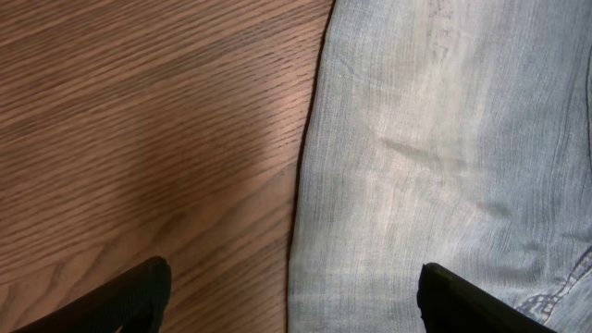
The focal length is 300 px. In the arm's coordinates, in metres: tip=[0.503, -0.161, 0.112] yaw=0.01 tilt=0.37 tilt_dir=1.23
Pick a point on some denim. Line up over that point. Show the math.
Denim: at (447, 170)
Where the gripper would land: (273, 197)
Offset right in the image ≈ 0.131 m
Offset up in the image ≈ 0.018 m
Image right, in the arm's axes = (cos(yaw), sin(yaw)) = (cos(0.01), sin(0.01)) = (1.000, 0.010)
Image up, in the arm's axes = (-sin(yaw), cos(yaw)) = (-0.010, 1.000)
Move = offset right × image right + offset up × image up = 0.131 × (1.000, 0.010) + 0.018 × (-0.010, 1.000) = (0.131, 0.019) m
New position = tip + move = (0.503, -0.161) + (0.131, 0.019) = (0.634, -0.142) m
Length of the move = √(0.131² + 0.019²) = 0.132 m
Lined up to begin with (within 0.02 m)? 0.132 ≥ 0.02, so no
